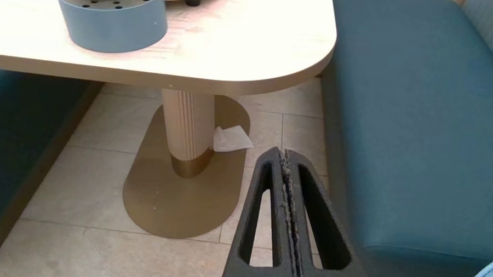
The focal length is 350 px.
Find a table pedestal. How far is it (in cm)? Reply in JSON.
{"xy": [185, 177], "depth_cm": 118.5}
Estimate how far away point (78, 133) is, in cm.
127.9
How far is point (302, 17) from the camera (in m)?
0.488
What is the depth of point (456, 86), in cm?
91.4
